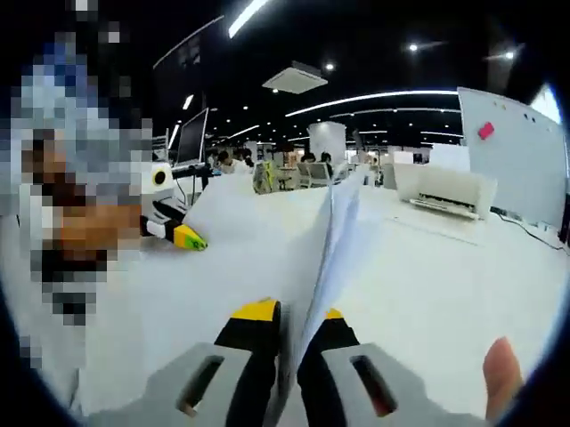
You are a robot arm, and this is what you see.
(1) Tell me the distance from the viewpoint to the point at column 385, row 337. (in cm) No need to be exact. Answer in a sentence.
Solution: Seen from the camera, the point at column 385, row 337 lies at a depth of 11 cm.
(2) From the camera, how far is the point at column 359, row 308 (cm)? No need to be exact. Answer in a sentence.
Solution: Measured from the camera, the point at column 359, row 308 is 15 cm away.
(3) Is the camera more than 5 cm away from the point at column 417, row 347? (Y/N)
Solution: Y
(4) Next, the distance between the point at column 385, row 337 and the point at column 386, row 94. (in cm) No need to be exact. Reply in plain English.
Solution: Straight-line distance, the point at column 385, row 337 to the point at column 386, row 94: 457 cm.
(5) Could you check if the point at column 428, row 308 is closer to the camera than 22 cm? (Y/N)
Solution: Y
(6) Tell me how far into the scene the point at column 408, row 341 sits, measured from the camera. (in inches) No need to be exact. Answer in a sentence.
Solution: Relative to the camera, the point at column 408, row 341 sits at a depth of 4 in.
